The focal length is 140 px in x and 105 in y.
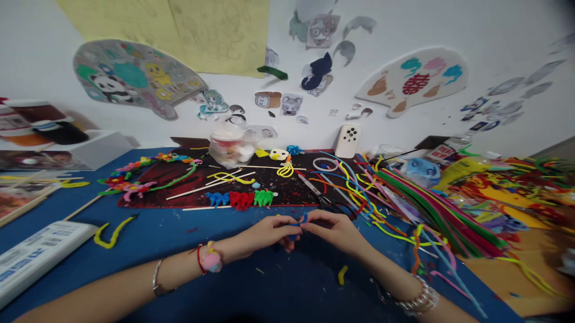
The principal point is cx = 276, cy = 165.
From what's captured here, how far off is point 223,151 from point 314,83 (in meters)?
0.373

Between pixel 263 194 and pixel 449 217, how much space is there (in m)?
0.444

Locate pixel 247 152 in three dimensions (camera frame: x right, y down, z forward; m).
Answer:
(-0.089, -0.051, 0.430)

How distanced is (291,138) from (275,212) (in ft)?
1.241

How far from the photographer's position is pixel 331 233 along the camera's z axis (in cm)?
23.1

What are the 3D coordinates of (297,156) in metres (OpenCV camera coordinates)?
(0.082, -0.044, 0.556)

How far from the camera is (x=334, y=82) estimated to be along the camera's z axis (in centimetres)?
41.6

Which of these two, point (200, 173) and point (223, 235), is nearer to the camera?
point (223, 235)

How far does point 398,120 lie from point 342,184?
416 millimetres

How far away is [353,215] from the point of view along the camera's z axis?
1.131 ft

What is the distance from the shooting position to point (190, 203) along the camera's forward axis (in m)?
0.335

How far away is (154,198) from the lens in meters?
0.339

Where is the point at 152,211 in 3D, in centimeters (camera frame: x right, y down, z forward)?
(-27.6, 13.7, 31.5)

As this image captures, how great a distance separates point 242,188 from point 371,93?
54.5 centimetres

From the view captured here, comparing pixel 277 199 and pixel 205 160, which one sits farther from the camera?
pixel 205 160

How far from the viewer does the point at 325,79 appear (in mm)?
407

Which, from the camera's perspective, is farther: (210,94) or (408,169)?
(408,169)

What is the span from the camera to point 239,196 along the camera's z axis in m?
0.348

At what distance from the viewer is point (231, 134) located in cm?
39.6

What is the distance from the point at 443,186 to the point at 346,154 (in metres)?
0.379

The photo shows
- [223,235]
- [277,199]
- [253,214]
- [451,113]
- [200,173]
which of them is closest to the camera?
[223,235]

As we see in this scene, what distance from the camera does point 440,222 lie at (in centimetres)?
34.7

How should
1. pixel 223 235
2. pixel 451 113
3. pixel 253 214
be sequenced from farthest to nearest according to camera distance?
pixel 451 113 > pixel 253 214 > pixel 223 235
